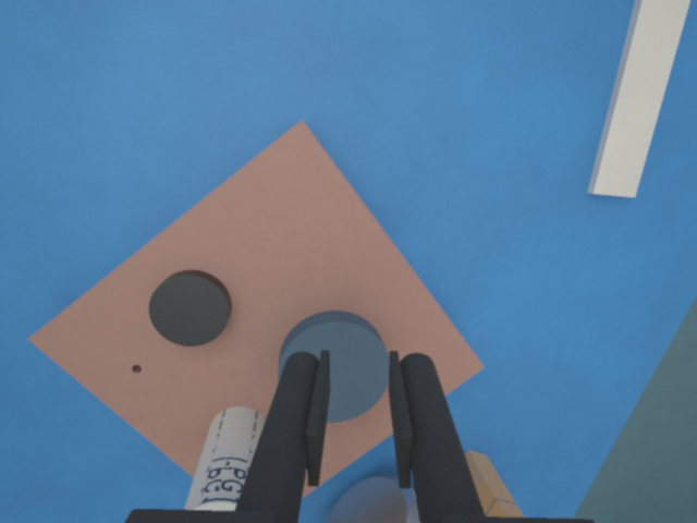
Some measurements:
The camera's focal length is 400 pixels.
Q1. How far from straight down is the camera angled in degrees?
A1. 17 deg

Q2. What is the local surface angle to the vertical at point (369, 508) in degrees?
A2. 0 deg

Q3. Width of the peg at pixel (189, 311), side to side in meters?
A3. 0.034 metres

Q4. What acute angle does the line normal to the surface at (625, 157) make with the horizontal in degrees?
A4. 90 deg

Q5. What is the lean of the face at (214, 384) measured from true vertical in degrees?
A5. 90 deg

